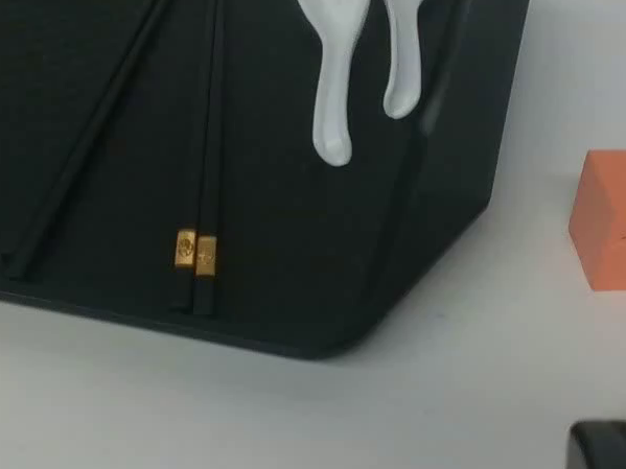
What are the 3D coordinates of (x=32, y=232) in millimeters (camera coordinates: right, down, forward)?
(-100, -1, 343)

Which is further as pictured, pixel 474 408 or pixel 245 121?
pixel 245 121

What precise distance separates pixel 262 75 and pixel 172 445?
0.194m

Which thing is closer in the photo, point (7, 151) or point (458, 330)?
point (458, 330)

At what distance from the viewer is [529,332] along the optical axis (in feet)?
1.015

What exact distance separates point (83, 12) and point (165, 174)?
0.134 meters

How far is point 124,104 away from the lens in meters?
0.405

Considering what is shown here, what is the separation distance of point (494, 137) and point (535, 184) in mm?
37

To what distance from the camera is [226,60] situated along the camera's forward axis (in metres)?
0.431

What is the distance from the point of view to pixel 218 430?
28.4 cm

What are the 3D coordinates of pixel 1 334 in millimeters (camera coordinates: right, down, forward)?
(-103, 33, 317)

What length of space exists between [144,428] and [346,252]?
9.6 cm

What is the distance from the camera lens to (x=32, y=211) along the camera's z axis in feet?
1.158

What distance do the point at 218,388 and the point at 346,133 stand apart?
0.126 metres

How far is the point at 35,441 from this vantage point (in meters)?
0.284

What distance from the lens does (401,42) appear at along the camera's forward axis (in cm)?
40.4

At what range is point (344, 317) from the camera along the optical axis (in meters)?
0.308

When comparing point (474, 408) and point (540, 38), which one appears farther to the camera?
point (540, 38)

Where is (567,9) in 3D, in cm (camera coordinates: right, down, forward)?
(12.5, -11.0, 46.8)

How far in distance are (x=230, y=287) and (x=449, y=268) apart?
7.7cm

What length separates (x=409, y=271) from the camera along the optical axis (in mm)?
300

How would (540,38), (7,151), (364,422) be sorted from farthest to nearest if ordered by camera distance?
(540,38) → (7,151) → (364,422)

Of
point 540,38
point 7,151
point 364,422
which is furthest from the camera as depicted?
point 540,38
